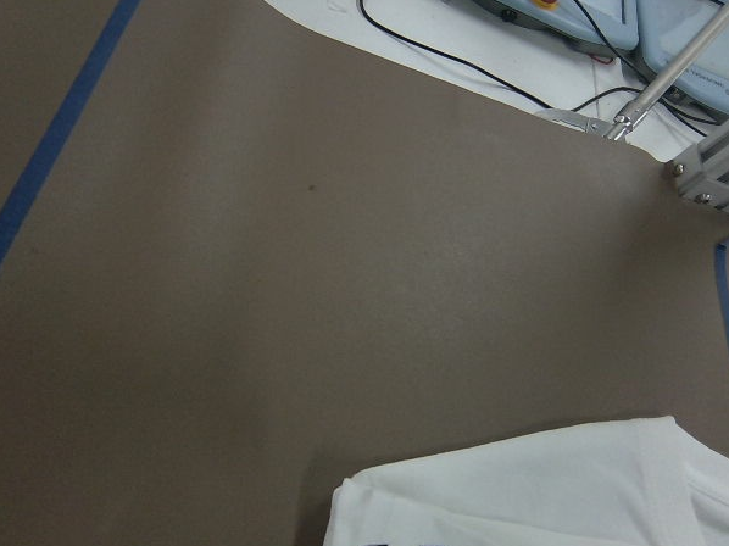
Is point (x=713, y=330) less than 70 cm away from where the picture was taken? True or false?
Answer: True
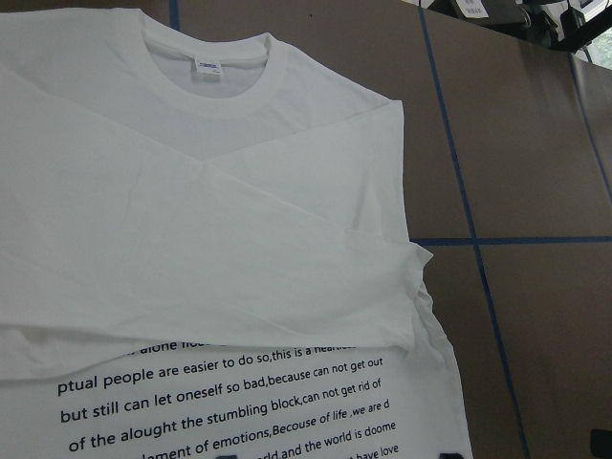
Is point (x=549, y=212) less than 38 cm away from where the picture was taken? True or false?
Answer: False
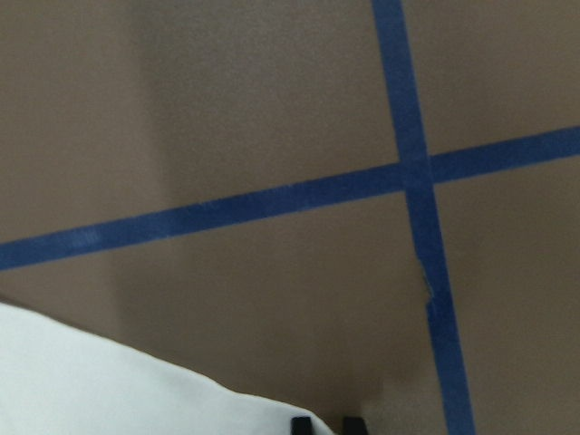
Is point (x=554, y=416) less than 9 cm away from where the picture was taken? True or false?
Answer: False
